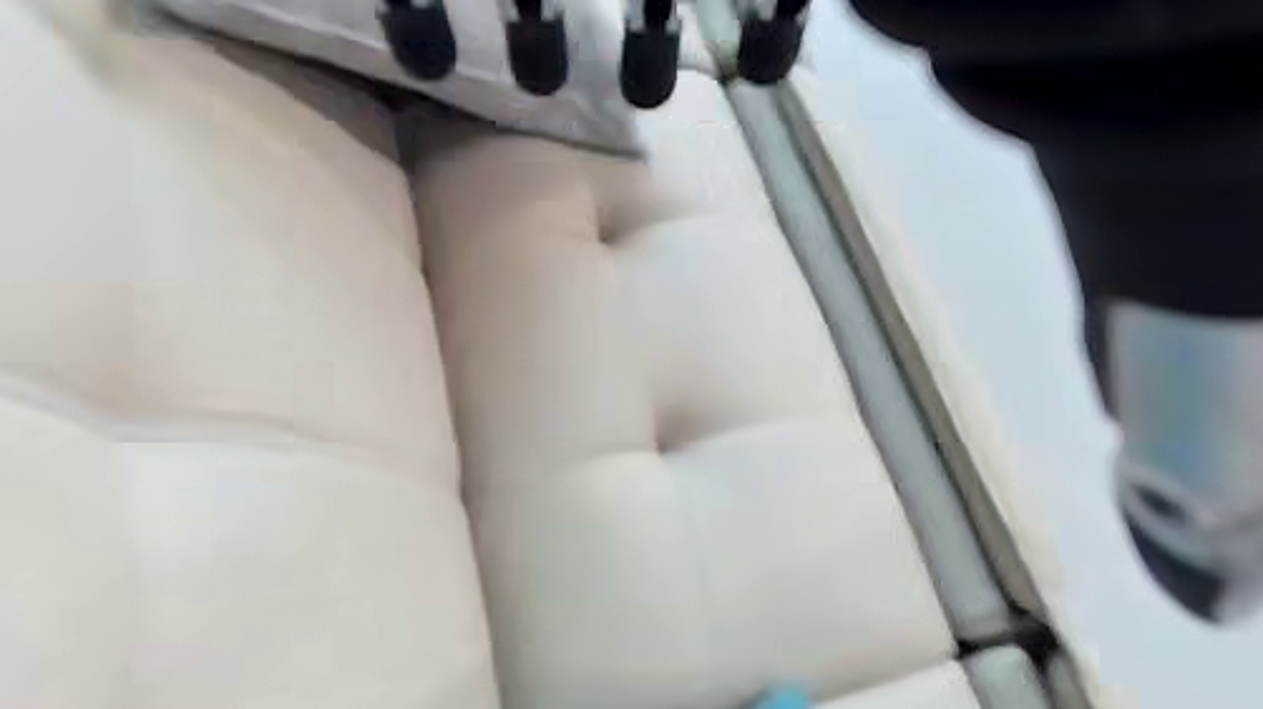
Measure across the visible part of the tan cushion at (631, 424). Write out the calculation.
True size ≈ 33.5 cm
Edge pixels: (464, 457), (845, 382)
Apparent size = √((845 - 464)² + (457 - 382)²) = 388 px
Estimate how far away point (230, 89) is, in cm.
49.7
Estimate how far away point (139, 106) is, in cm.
43.5
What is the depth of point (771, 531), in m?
0.570
